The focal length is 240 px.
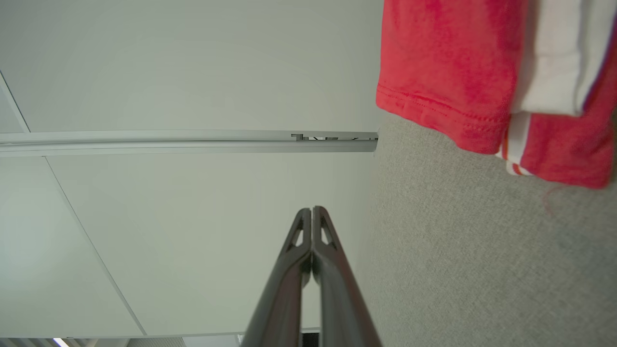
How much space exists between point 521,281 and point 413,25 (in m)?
0.175

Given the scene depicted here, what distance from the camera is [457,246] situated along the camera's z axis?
19.0 centimetres

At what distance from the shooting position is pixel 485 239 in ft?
0.526

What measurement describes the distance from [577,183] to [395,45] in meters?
0.145

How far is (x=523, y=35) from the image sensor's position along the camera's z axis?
11.0 centimetres

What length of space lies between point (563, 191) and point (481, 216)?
5.6cm

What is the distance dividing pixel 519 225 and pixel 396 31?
0.158 metres

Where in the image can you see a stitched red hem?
(449,120)

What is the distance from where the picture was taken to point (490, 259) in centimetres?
15.6

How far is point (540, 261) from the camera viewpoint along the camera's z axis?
0.122 metres

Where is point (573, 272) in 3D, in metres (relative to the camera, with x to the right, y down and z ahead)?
(0.125, 0.038, 0.106)

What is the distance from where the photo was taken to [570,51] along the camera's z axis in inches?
3.81

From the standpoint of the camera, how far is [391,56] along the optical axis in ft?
0.624

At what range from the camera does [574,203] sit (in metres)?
0.106

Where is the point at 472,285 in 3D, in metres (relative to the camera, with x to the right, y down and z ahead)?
(0.121, 0.070, 0.174)
